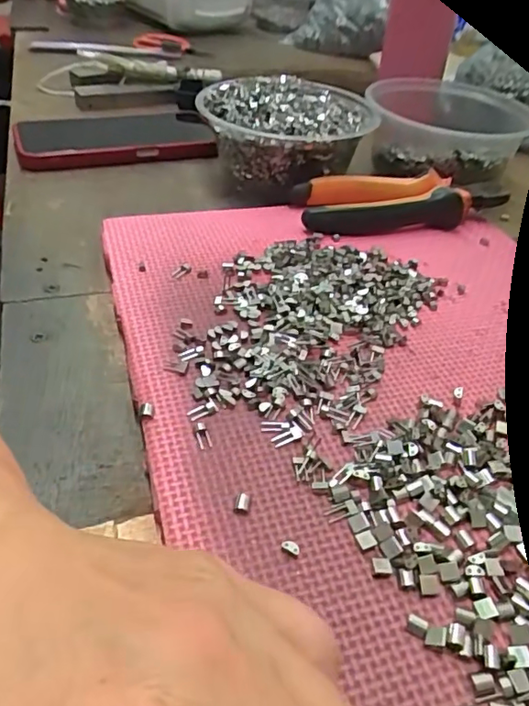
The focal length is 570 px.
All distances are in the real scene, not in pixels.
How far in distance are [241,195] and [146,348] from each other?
21.2 cm

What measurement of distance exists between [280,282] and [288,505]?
14.3 centimetres

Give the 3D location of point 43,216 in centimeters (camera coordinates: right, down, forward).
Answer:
(-15.5, -9.6, 40.0)

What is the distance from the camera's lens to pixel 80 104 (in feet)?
1.853

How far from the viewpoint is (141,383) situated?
0.262 meters

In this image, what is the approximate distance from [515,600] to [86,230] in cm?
32.6

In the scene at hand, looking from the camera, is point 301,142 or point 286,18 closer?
point 301,142

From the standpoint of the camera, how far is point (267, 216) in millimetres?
400

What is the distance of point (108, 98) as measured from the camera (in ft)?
1.882

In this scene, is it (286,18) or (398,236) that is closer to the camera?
(398,236)

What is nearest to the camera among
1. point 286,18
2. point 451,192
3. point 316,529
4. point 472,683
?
point 472,683

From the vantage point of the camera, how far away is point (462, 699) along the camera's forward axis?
17.0 centimetres

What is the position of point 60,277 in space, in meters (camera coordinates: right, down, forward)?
(-0.123, -0.045, 0.342)

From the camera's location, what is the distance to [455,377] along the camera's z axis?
281 mm

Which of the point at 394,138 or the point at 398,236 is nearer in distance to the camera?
the point at 398,236

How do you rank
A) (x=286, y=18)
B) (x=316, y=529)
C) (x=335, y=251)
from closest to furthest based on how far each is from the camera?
(x=316, y=529)
(x=335, y=251)
(x=286, y=18)

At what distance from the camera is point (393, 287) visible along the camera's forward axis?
0.330m

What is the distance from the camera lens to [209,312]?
0.301 meters

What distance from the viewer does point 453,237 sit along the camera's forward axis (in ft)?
1.271

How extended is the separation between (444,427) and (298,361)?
2.85 inches

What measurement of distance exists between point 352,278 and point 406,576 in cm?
18.2

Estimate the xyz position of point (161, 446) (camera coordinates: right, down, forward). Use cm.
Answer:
(-4.2, 3.9, 23.5)

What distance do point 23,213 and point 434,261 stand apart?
284 millimetres
